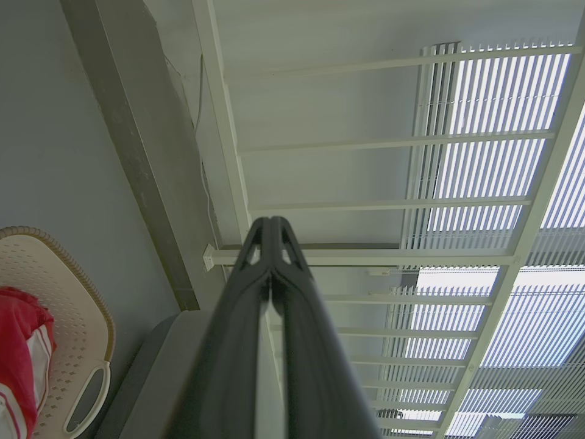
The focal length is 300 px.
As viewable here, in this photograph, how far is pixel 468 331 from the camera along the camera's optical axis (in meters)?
1.151

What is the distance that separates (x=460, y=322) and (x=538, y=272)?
13.09 inches

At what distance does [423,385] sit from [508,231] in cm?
73.9

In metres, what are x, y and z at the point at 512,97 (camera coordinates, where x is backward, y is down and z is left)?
(-0.818, -0.322, -0.580)

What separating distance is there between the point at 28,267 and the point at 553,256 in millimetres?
1512

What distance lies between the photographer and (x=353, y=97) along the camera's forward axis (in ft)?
2.992

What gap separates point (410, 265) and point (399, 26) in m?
0.742

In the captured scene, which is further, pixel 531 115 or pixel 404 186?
pixel 404 186

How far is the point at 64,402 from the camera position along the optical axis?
15.48 inches

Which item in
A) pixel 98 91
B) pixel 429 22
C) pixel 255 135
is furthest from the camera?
pixel 255 135

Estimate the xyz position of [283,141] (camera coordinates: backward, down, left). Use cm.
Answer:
(-99.8, -26.6, 3.0)

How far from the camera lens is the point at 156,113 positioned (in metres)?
0.720

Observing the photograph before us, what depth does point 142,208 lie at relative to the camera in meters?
0.757

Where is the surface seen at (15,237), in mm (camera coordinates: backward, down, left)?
(-312, 22, 329)

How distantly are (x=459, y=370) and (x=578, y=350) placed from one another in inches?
22.59

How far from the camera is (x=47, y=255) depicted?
35.7cm

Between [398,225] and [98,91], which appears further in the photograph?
[398,225]

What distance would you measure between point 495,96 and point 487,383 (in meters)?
1.379

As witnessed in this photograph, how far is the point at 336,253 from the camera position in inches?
40.05

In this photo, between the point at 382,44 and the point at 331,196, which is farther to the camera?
the point at 331,196

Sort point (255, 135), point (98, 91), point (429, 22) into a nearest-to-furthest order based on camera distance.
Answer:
point (98, 91)
point (429, 22)
point (255, 135)

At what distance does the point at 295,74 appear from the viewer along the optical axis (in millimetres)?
689

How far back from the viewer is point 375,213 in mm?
1075
